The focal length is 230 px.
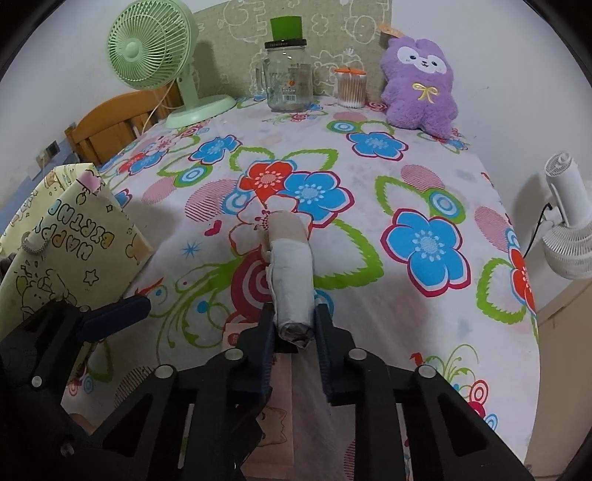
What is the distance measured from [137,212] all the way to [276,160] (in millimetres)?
174

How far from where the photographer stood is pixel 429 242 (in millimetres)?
161

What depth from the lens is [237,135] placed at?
11.91 inches

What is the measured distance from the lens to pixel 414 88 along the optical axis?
9.89 inches

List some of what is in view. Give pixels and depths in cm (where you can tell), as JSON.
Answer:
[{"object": "worktop", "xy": [425, 184], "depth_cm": 20.6}, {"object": "green fan", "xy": [147, 48]}, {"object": "rolled cloth", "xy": [291, 285], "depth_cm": 11.9}, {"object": "glass jar mug", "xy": [289, 77]}, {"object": "purple plush toy", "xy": [422, 85], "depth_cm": 24.4}]

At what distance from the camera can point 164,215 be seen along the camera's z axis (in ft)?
0.672

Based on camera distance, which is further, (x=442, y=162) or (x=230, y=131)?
(x=230, y=131)

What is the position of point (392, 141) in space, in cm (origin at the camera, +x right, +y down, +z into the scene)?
(13.5, -15.4, 26.6)

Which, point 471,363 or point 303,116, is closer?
point 471,363

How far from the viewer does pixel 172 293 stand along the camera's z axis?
0.493 ft

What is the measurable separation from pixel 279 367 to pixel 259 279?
6.3 centimetres

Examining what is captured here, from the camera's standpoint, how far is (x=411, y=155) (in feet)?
0.800

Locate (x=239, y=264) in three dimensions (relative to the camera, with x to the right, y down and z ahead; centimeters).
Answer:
(-3.9, 0.8, 16.2)

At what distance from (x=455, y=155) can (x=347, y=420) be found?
35.1 centimetres

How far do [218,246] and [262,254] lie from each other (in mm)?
38

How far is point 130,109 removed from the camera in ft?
1.678

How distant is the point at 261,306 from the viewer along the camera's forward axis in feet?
0.463

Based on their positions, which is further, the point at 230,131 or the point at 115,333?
the point at 230,131
